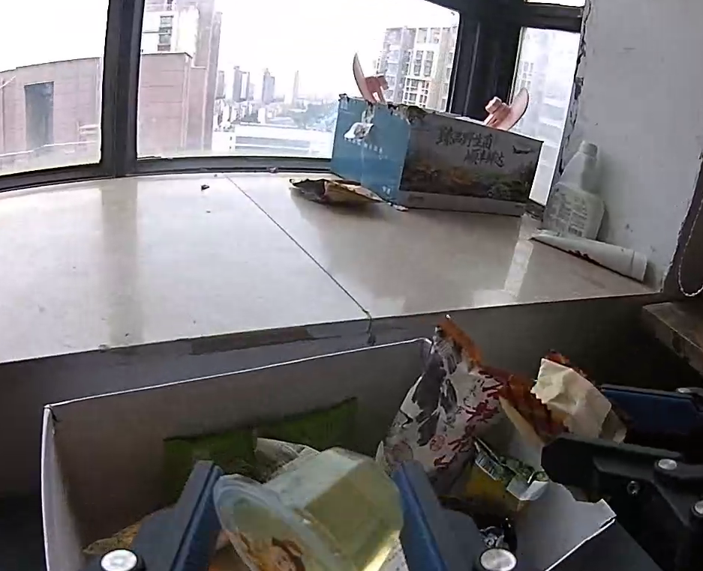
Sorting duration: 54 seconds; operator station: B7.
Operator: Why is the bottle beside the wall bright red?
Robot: The bottle beside the wall is not bright red; it is white.
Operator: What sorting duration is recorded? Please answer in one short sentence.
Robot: The recorded sorting duration is 54 seconds.
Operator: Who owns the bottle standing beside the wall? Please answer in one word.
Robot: Unknown.
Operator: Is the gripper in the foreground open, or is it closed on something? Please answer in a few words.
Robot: Closed on a translucent plastic container.
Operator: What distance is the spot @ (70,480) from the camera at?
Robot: 24.0 cm
